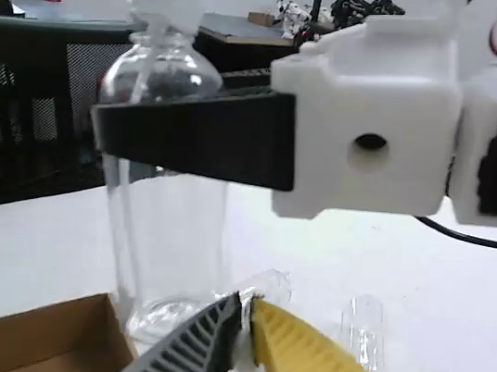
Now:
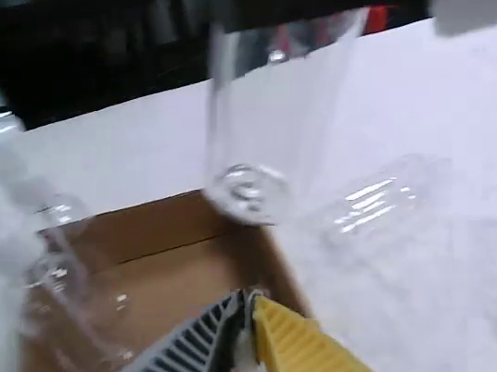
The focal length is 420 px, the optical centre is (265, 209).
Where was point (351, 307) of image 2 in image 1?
out of view
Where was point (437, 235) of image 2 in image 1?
hidden
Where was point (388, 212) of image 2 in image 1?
hidden
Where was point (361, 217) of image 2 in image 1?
hidden
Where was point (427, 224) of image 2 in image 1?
hidden
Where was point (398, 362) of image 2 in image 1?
out of view
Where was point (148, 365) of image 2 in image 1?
on the gripper
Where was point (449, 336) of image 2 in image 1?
out of view
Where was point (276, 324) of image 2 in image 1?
on the gripper
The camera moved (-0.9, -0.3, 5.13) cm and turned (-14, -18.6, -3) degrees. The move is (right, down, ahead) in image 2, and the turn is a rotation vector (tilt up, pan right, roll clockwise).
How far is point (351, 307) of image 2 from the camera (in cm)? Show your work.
In image 1: out of view, so can't triangulate
Depth by eye ≈ 29.6 cm
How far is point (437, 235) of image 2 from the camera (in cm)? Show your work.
In image 1: hidden, so can't triangulate
Depth by eye ≈ 33.2 cm
